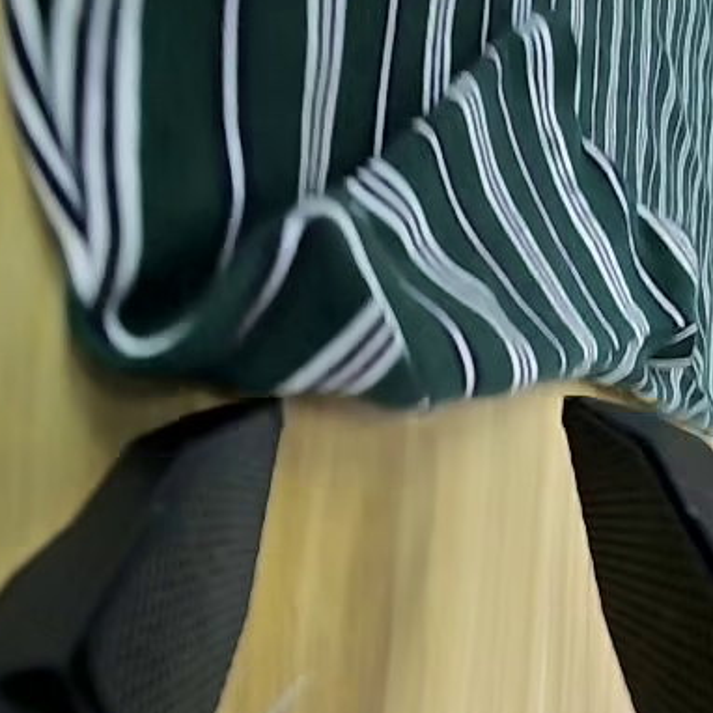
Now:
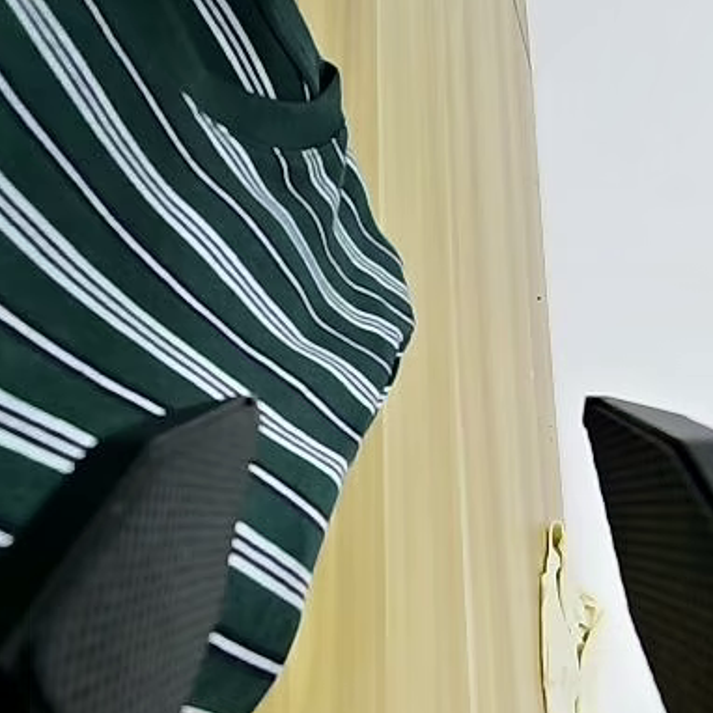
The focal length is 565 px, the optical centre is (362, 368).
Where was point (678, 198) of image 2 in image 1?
out of view
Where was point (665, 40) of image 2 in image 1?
out of view
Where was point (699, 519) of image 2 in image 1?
on the gripper
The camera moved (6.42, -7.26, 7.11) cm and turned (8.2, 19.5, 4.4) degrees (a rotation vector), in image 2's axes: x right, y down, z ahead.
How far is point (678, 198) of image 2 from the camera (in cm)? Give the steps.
Same point in image 1: out of view, so can't triangulate
Estimated depth ≈ 66.7 cm
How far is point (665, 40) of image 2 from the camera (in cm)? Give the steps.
Same point in image 1: out of view, so can't triangulate
Estimated depth ≈ 68.9 cm
